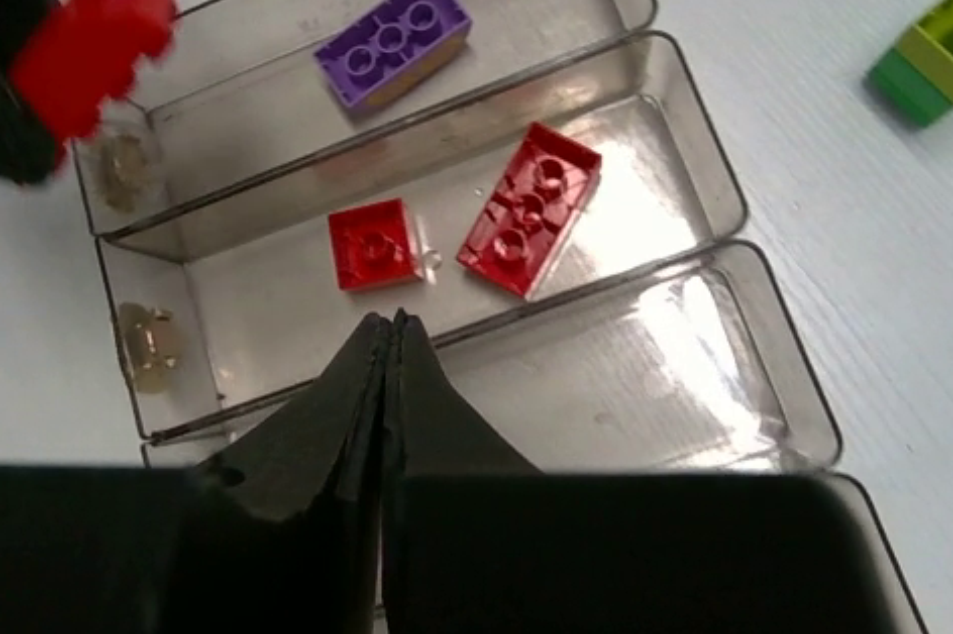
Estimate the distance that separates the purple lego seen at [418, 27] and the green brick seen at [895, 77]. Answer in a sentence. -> That's roughly 0.187 m.
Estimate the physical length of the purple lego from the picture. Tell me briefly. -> Somewhere around 0.066 m.
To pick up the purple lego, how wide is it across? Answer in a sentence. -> I'd put it at 0.036 m.
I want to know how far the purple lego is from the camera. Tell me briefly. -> Looks like 0.333 m.
